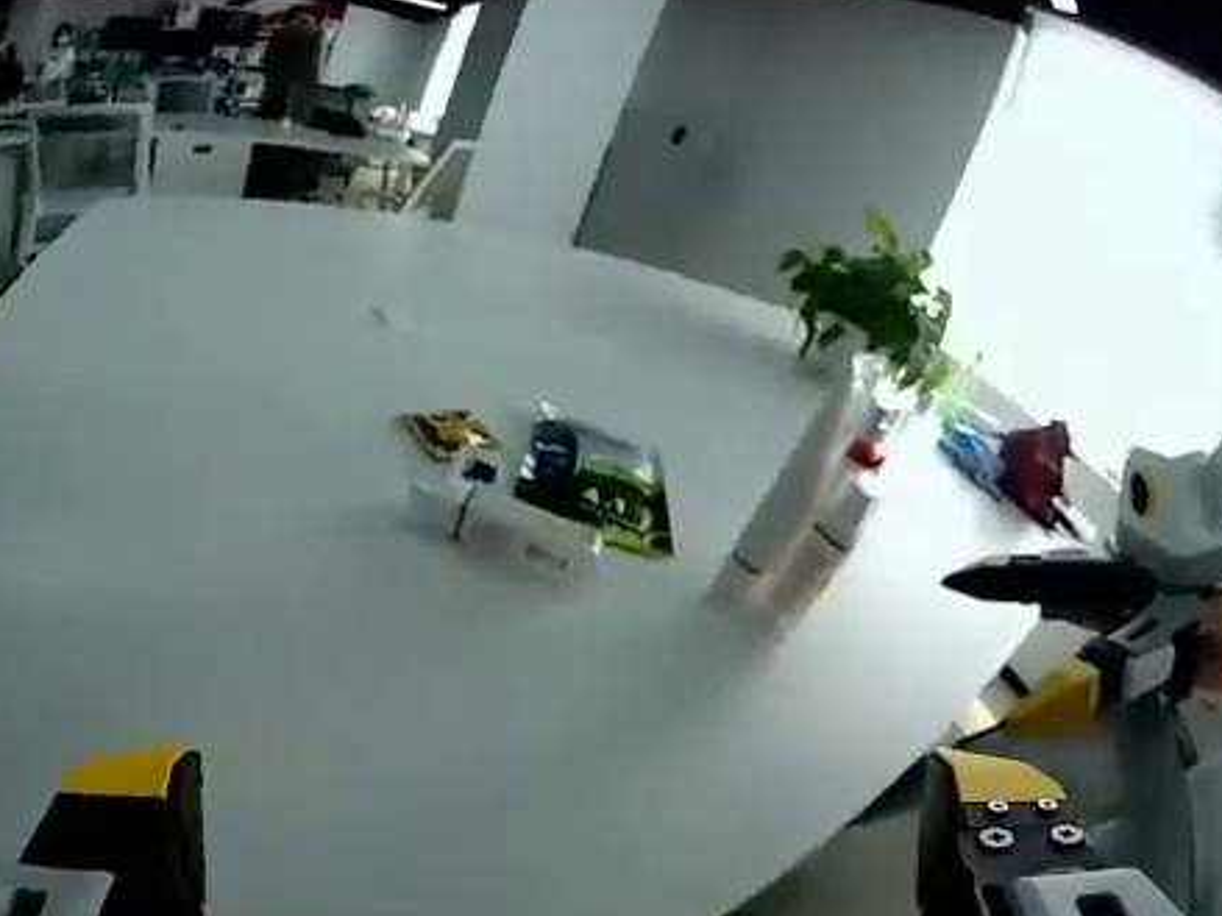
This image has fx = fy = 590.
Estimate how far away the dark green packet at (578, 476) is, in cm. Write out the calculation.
Actual size ≈ 12.1 cm
Edge pixels: (525, 454), (669, 515)
Size in the image = √((669 - 525)² + (515 - 454)²) = 156 px
Depth = focal length · actual size / size in the image = 590 · 12.1 / 156 = 45.8 cm
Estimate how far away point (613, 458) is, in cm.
49.5
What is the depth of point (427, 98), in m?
4.703
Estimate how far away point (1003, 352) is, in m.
1.924
